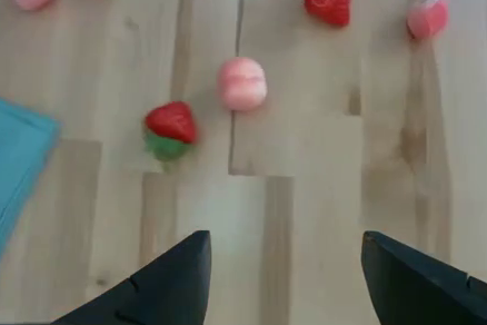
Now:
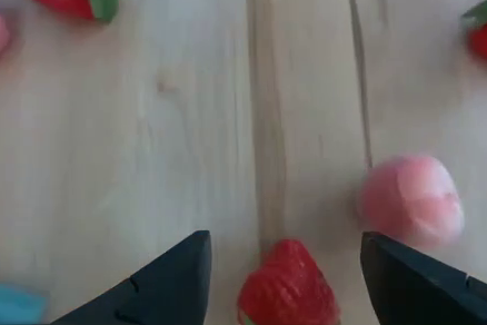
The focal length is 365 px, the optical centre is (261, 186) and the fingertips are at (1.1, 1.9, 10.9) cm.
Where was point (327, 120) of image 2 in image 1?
[215, 46]
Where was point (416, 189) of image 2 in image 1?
[234, 72]
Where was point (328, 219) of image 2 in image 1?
[206, 98]
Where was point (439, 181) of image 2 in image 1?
[251, 71]
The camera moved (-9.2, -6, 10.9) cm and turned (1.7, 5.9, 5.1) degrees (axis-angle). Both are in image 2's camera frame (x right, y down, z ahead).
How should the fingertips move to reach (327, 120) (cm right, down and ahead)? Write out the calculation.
In image 1: (215, 46)
Lens distortion: small
Corrected for the turn = (215, 46) rotated by (-1.7, -5.9, -5.1) degrees = (165, 62)
Parallax in x = 165 - 327 = -162 px
Pixels from centre = 165 - 261 = -96 px
Depth = (focal length × move right - pixels from centre × move ahead) / parallax = (365 × (-9.2) - (-96) × 10.9) / (-162) = (-3358 - (-1046.4)) / (-162) = -2311.6 / (-162) = 14.3 cm
Right of the camera = (x - centre x) × depth / focal length = (327 - 261) × 14.3 / 365 = 2.6 cm
Down from the camera = (y - centre y) × depth / focal length = (120 - 186) × 14.3 / 365 = -2.6 cm
From the fingertips = (right, down, depth) - fingertips = (2.6, -2.6, 14.3) - (1.1, 1.9, 10.9) = (1.5, -4.5, 3.4) cm
Between the fingers? no
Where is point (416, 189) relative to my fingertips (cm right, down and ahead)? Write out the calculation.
In image 1: (234, 72)
Lens distortion: small
Corrected for the turn = (234, 72) rotated by (-1.7, -5.9, -5.1) degrees = (187, 87)
Parallax in x = 187 - 416 = -229 px
Pixels from centre = 187 - 261 = -74 px
Depth = (focal length × move right - pixels from centre × move ahead) / parallax = (365 × (-9.2) - (-74) × 10.9) / (-229) = (-3358 - (-806.6)) / (-229) = -2551.4 / (-229) = 11.1 cm
Right of the camera = (x - centre x) × depth / focal length = (416 - 261) × 11.1 / 365 = 4.7 cm
Down from the camera = (y - centre y) × depth / focal length = (189 - 186) × 11.1 / 365 = 0.1 cm
From the fingertips = (right, down, depth) - fingertips = (4.7, 0.1, 11.1) - (1.1, 1.9, 10.9) = (3.6, -1.8, 0.2) cm
Between the fingers? maybe
